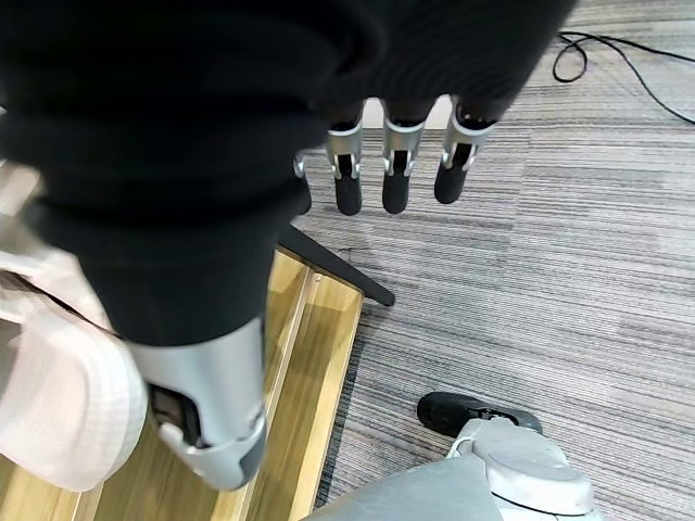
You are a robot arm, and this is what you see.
How distant is point (503,140) from point (615,492)? [m] Tell me briefly.
Answer: approx 0.564 m
From the camera, how far is point (498,110)? [m] Tell me briefly.
Answer: Roughly 0.103 m.
camera to point (657,282) distance pls
[m] Tell me briefly.
Answer: Roughly 0.495 m.
Is point (615,492) more distant from the camera than 0.21 m?
Answer: yes
Any idea how far point (551,339) is from point (691,347)? [m] Tell me briefly.
Answer: That's roughly 0.169 m.
At what distance from the camera does point (691,347) appear? [m] Tell me briefly.
Answer: 0.464 m, roughly.
is point (256,496) behind point (503,140) depth-wise
Answer: no
In this picture, how far from the camera is point (551,339)? [m] Tell me briefly.
Answer: It's about 0.526 m away.
